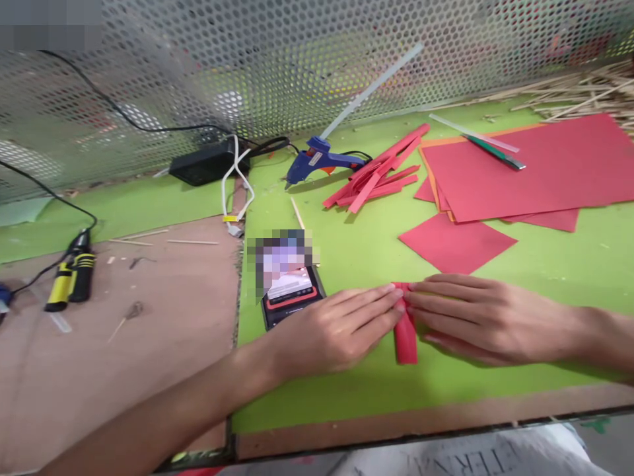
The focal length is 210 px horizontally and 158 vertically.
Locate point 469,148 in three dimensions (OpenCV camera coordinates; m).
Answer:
(0.255, -0.202, 0.306)

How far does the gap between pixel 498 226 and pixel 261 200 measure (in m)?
0.37

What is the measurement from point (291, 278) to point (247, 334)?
97mm

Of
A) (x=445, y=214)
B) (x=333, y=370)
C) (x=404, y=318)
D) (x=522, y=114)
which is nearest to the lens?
(x=333, y=370)

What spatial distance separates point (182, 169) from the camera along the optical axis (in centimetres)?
45.2

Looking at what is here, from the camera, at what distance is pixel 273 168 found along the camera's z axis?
434 millimetres

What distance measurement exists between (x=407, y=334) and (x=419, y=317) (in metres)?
0.03

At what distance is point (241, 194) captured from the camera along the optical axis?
442 millimetres

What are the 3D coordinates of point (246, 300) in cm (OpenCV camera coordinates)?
(-8.8, 10.9, 30.3)

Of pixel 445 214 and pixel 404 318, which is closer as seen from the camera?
pixel 404 318

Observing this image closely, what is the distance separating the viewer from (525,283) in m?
0.19

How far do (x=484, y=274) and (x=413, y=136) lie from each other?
0.33 meters

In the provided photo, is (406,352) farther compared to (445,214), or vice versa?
(445,214)

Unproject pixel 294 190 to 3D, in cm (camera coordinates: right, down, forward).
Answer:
(-3.5, -10.8, 37.9)

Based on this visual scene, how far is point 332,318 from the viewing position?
19.0cm

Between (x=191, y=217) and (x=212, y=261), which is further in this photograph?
(x=191, y=217)

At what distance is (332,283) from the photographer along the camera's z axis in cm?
27.1

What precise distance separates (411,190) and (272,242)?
0.24 meters

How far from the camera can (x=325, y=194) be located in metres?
0.36

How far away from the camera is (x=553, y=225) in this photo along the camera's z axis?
8.13 inches

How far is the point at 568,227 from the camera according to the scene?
0.20 metres

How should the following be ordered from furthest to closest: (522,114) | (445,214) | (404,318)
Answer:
(522,114) > (445,214) > (404,318)

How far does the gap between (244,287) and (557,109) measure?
636mm
